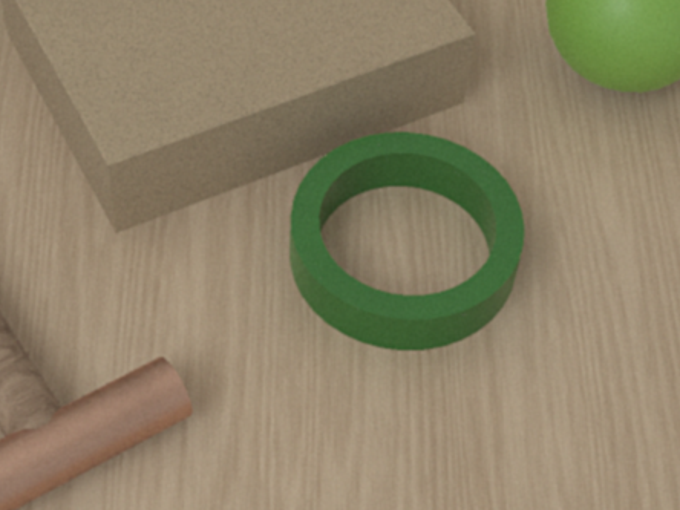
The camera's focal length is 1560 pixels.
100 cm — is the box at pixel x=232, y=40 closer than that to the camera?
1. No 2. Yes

2

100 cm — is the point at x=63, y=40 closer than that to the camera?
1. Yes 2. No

1

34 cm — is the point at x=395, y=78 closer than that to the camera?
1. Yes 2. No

2

